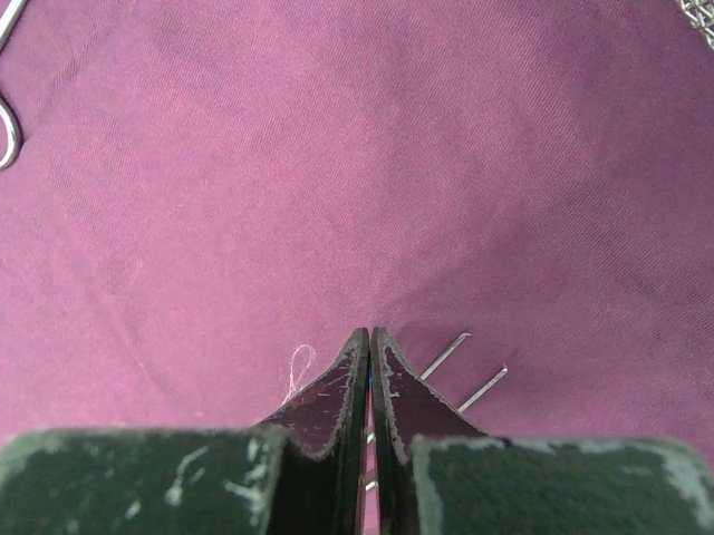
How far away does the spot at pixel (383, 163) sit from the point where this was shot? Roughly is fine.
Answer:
14 centimeters
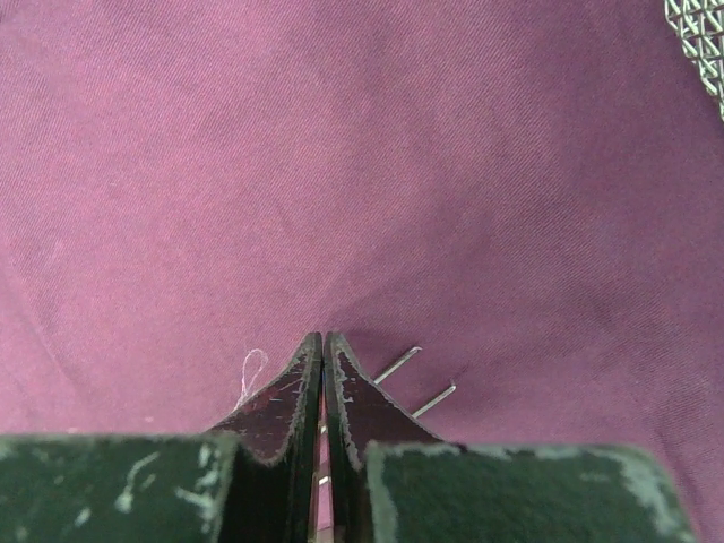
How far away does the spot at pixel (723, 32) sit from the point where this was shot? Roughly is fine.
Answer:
11 centimeters
